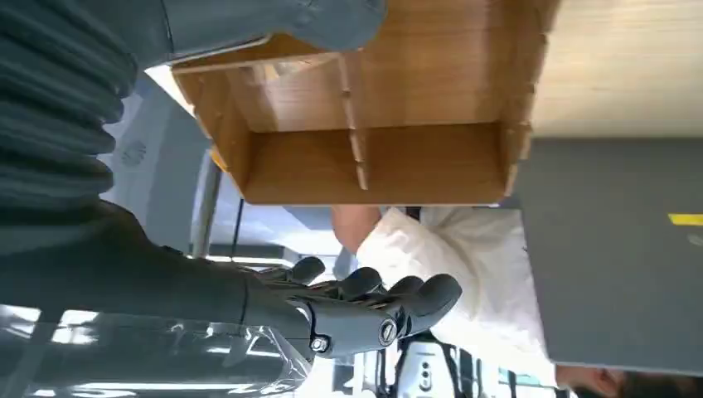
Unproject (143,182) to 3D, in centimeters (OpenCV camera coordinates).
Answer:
(-64.8, -6.1, 110.4)

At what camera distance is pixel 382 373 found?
1805 millimetres

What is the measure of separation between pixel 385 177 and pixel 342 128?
0.054 m

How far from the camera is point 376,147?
26.1cm

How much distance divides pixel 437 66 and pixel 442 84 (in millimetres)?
14

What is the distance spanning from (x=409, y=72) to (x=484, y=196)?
0.093 metres

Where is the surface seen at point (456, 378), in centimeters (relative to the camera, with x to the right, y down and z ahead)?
(49.3, 83.8, 168.9)

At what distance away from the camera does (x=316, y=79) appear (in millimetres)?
236

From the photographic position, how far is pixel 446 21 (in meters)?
0.194

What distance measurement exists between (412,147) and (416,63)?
2.36 inches

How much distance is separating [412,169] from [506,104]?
7.2 centimetres

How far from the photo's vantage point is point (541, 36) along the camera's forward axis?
15.8 cm

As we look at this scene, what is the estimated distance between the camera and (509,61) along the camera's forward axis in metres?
0.209

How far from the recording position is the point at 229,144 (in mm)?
244

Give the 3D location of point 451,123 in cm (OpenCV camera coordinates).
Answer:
(7.1, -5.5, 25.6)

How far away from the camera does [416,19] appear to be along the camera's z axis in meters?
0.194

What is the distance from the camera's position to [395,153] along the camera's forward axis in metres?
0.257
